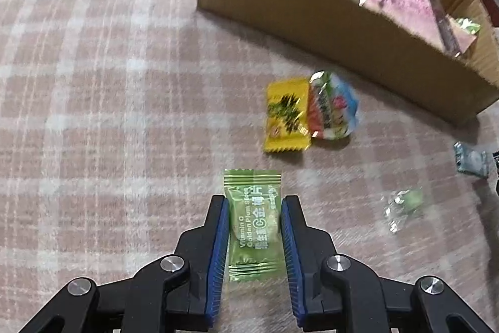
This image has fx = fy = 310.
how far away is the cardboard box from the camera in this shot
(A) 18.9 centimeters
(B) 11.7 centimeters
(A) 18.9 centimeters
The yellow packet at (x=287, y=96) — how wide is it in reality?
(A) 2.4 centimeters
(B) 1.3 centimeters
(A) 2.4 centimeters
